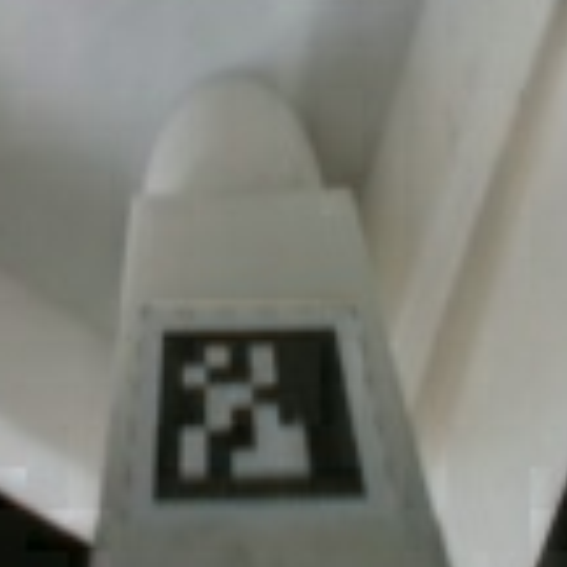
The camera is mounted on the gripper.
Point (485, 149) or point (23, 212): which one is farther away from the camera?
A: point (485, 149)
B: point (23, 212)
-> B
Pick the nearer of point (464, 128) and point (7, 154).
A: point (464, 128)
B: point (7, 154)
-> A
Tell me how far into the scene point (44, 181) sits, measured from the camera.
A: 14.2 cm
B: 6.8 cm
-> A
